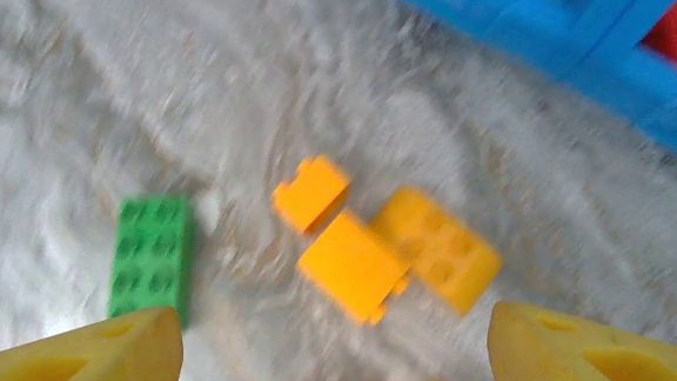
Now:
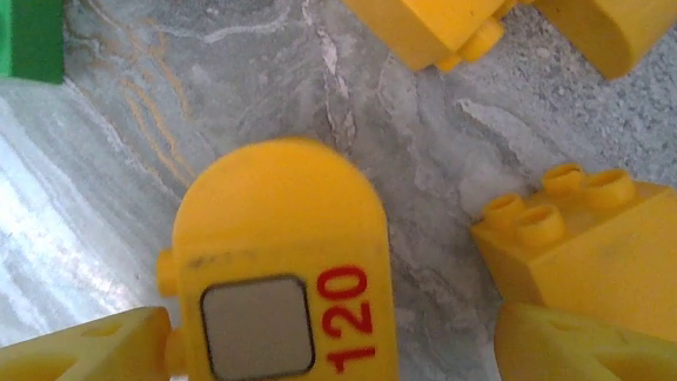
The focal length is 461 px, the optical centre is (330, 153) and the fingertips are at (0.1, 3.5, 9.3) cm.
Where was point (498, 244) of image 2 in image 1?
out of view
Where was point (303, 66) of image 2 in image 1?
[304, 318]
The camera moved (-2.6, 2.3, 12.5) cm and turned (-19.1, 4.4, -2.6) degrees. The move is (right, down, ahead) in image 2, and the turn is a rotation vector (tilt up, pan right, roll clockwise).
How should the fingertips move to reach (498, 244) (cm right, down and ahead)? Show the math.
Match in image 1: out of view, so can't triangulate
Depth by eye ≈ 10.2 cm
Right of the camera = (x - centre x) * depth / focal length = (498 - 330) * 10.2 / 461 = 3.7 cm
Down from the camera = (y - centre y) * depth / focal length = (244 - 153) * 10.2 / 461 = 2.0 cm
Offset = (right, down, depth) - fingertips = (3.7, 2.0, 10.2) - (0.1, 3.5, 9.3) = (3.6, -1.5, 0.9) cm
Would the fingertips close on that exact spot? maybe
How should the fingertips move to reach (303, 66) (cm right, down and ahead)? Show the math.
Match in image 1: (304, 318)
Lens distortion: small
Without the rotation = (304, 318) rotated by (19.1, -4.4, 2.6) degrees = (267, 156)
Parallax in y = 156 - 66 = 90 px
Pixels from centre = 156 - 153 = 3 px
Depth = (focal length * move down - pixels from centre * move ahead) / parallax = (461 * 2.3 - 3 * 12.5) / 90 = (1060.3 - 37.5) / 90 = 1022.8 / 90 = 11.4 cm
Right of the camera = (x - centre x) * depth / focal length = (303 - 330) * 11.4 / 461 = -0.7 cm
Down from the camera = (y - centre y) * depth / focal length = (66 - 153) * 11.4 / 461 = -2.2 cm
Offset = (right, down, depth) - fingertips = (-0.7, -2.2, 11.4) - (0.1, 3.5, 9.3) = (-0.8, -5.7, 2.1) cm
Would the fingertips close on that exact spot? no
